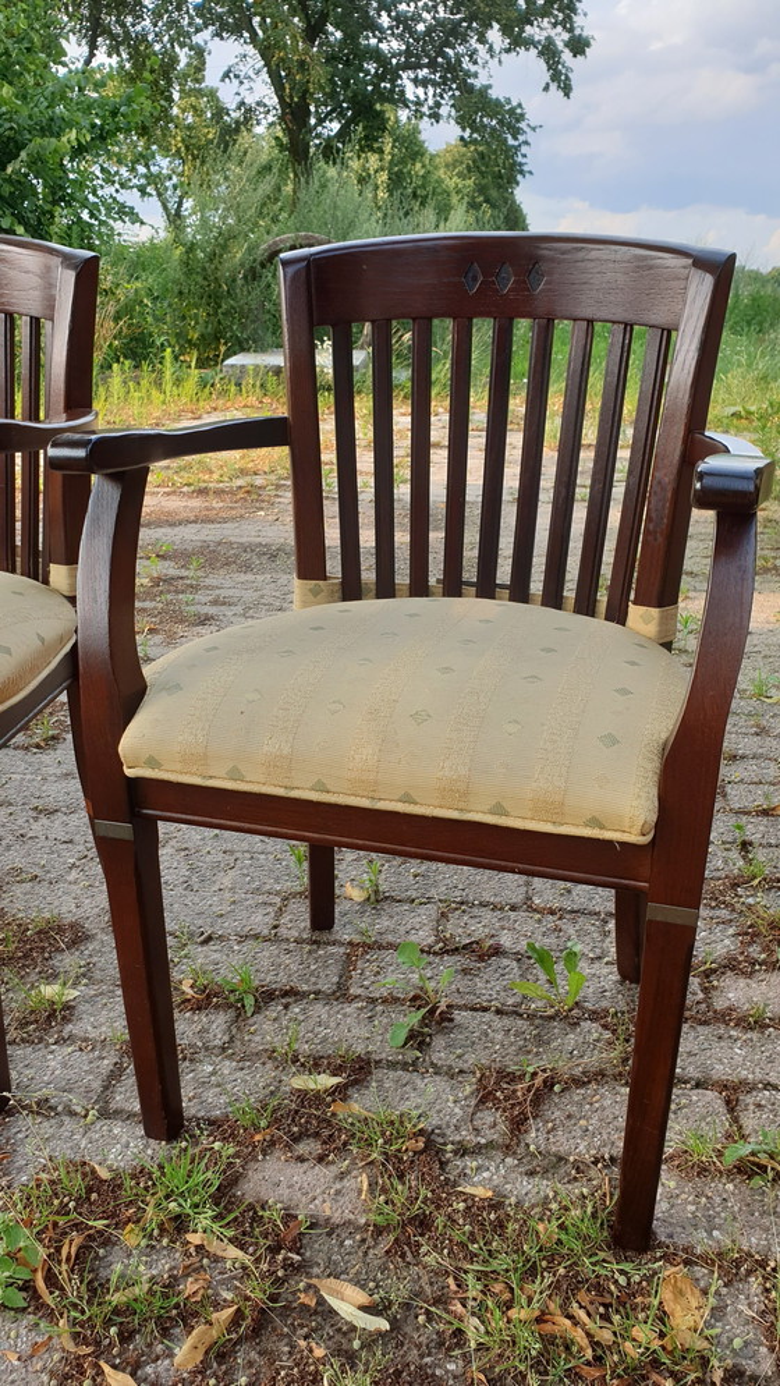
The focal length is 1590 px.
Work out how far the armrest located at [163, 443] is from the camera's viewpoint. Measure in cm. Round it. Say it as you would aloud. One hundred fifty-two centimetres.
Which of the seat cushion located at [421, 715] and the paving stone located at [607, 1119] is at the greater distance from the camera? The paving stone.
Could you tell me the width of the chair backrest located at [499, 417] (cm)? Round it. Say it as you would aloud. Forty-seven centimetres.
